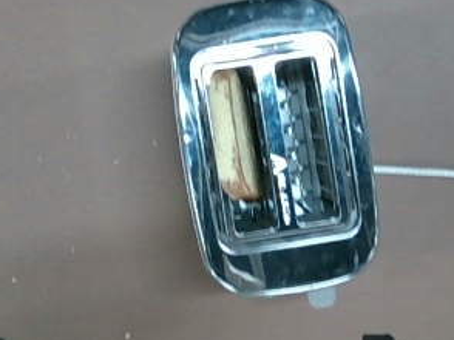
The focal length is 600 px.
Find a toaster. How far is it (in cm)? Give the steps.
Pixel: (272, 142)
Endpoints: (182, 166), (368, 135)
Apparent size = sqrt((368 - 182)^2 + (166 - 135)^2) = 189 px
Physical size: about 15.6 cm
Distance from the camera = focal length * physical size / apparent size = 600 * 15.6 / 189 = 49.5 cm
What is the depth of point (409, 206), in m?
0.673
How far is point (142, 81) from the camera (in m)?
0.670
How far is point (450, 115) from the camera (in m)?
0.674
